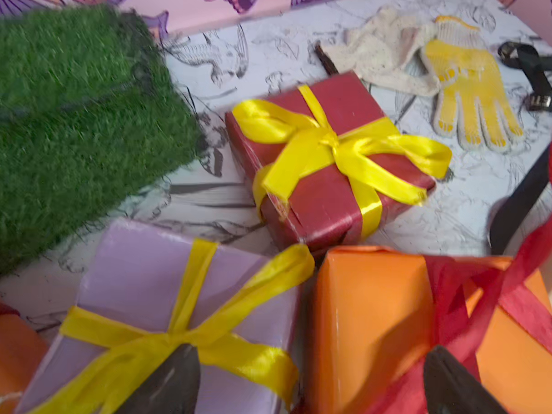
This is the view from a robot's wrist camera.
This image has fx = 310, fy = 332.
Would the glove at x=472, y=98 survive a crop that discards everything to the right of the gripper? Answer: No
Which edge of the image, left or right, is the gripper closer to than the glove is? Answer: Left
